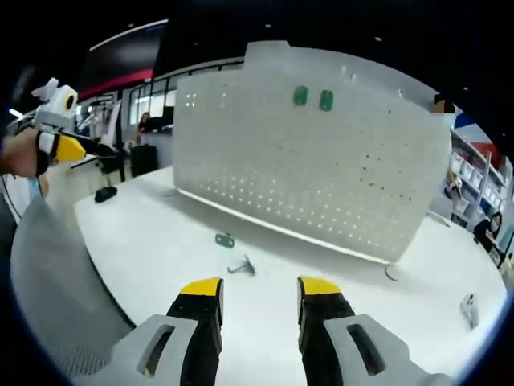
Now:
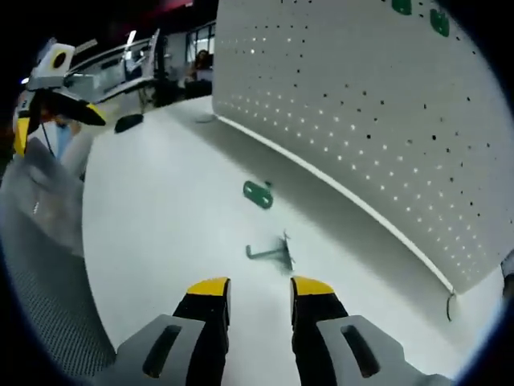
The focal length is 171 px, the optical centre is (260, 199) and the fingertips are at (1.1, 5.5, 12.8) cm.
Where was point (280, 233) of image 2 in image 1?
[242, 257]
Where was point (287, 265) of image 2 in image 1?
[251, 273]
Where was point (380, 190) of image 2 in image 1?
[318, 227]
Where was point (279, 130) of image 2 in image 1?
[231, 199]
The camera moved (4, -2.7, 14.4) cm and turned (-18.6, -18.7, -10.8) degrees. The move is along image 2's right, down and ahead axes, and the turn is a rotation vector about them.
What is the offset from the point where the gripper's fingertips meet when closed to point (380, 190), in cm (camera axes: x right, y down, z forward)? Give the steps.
Match in image 1: (318, 227)
Lens distortion: too large to triangulate
Estimated depth: about 19.8 cm
Right of the camera: about 17.0 cm
Down from the camera: about -1.1 cm
Offset = (right, down, depth) - fingertips = (17.0, -1.1, 19.8) - (1.1, 5.5, 12.8) = (15.9, -6.6, 7.0) cm
Between the fingers? no
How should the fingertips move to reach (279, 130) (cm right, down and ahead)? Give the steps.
Match in image 1: (231, 199)
Lens distortion: too large to triangulate
Estimated depth: about 28.3 cm
Right of the camera: about 3.5 cm
Down from the camera: about -12.1 cm
Offset = (right, down, depth) - fingertips = (3.5, -12.1, 28.3) - (1.1, 5.5, 12.8) = (2.4, -17.6, 15.5) cm
Between the fingers? no
